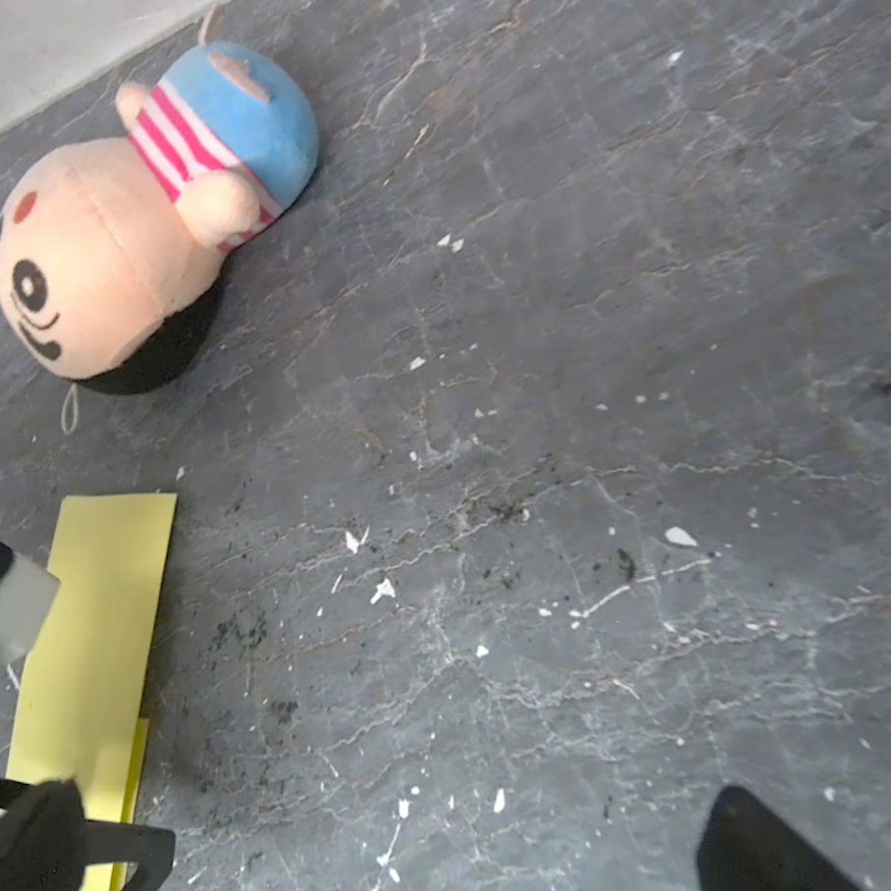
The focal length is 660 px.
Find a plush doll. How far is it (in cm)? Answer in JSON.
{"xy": [129, 212], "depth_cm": 28.5}
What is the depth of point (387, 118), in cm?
32.8
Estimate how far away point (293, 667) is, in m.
0.273
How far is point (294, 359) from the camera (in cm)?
31.7
